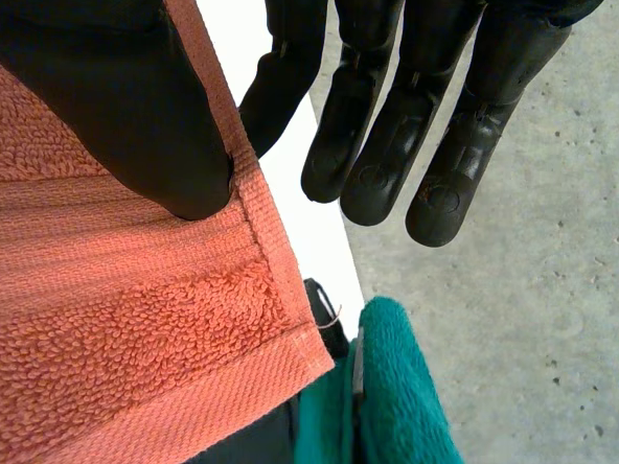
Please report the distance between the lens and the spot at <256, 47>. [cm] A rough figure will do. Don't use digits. Forty centimetres.
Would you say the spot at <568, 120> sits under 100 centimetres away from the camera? Yes.
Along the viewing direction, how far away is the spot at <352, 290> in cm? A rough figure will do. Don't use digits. Fifty-two centimetres.
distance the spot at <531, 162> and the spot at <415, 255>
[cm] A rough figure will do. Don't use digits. Seventeen centimetres.
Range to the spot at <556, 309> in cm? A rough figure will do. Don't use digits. Forty-eight centimetres.
